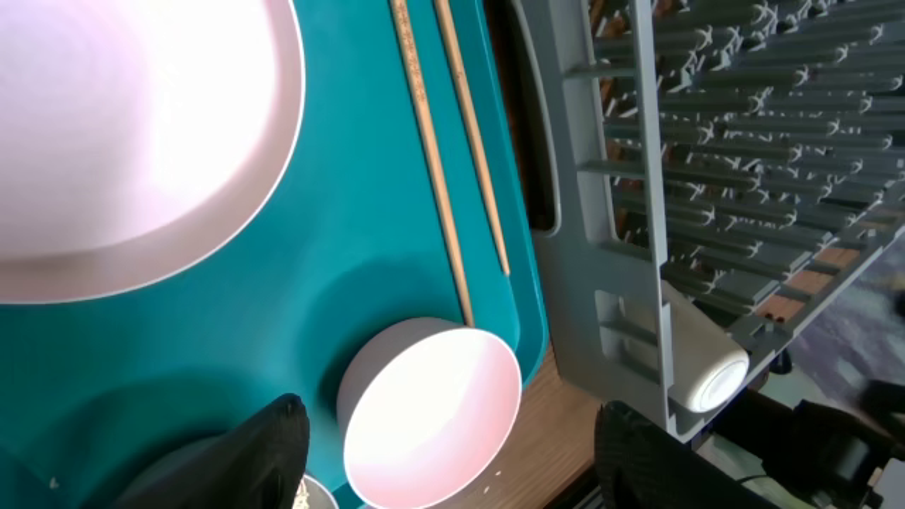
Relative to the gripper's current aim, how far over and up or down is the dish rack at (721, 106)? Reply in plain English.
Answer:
16.8 centimeters right and 3.1 centimeters up to line up with the dish rack.
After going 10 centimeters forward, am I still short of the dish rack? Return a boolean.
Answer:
true
